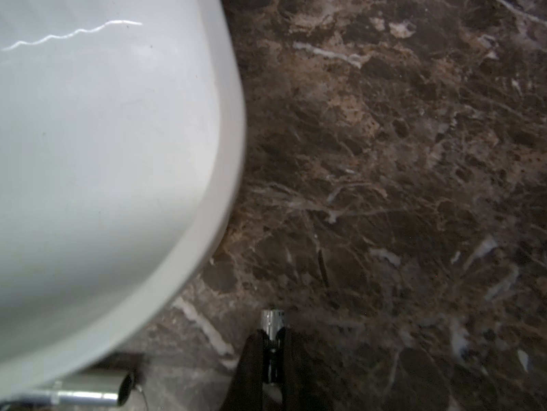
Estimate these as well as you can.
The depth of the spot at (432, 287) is 11.2 centimetres.
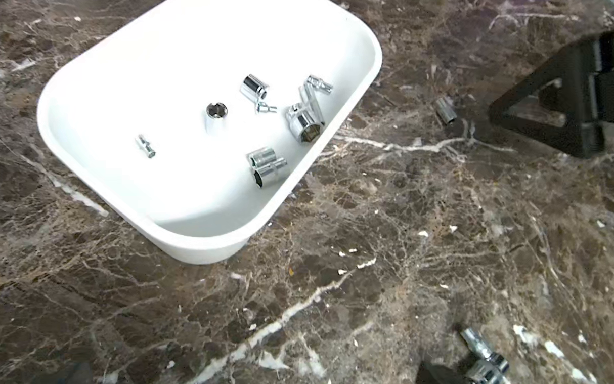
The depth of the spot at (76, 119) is 21.3 centimetres.
